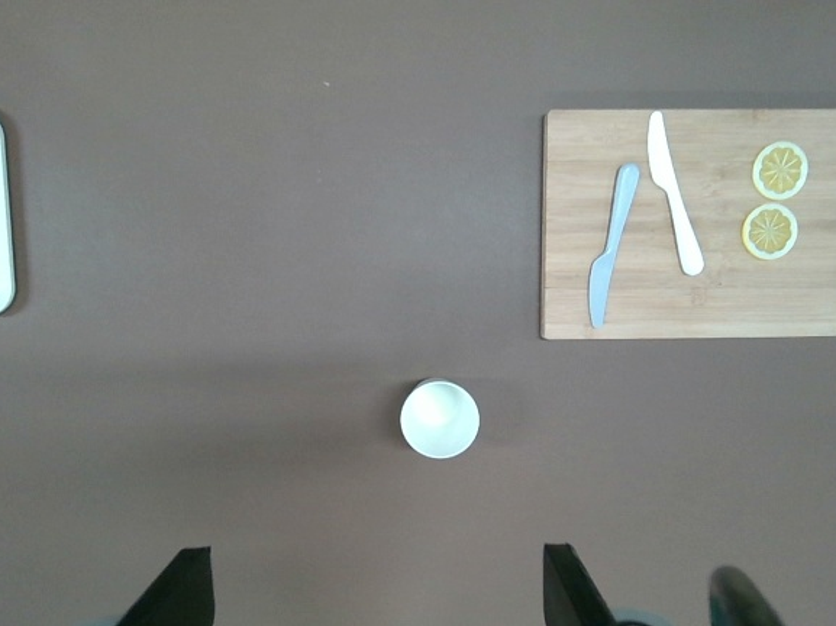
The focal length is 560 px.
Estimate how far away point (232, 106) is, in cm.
58.5
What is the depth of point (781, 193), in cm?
59.3
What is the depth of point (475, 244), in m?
0.607
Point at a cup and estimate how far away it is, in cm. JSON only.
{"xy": [438, 419], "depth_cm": 56.3}
